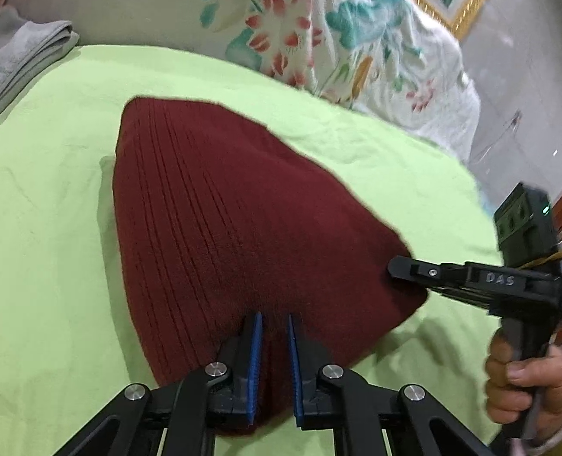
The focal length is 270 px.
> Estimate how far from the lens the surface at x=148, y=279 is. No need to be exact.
~111 mm.
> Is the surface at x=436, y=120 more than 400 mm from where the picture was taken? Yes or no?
Yes.
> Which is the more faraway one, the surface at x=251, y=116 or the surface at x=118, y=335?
The surface at x=251, y=116.
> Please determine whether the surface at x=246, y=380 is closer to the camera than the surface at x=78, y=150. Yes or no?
Yes.
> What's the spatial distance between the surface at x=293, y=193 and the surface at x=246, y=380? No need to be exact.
~136 mm.
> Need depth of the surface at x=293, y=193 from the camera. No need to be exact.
~185 mm.
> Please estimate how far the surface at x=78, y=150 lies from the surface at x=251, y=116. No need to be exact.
~250 mm.
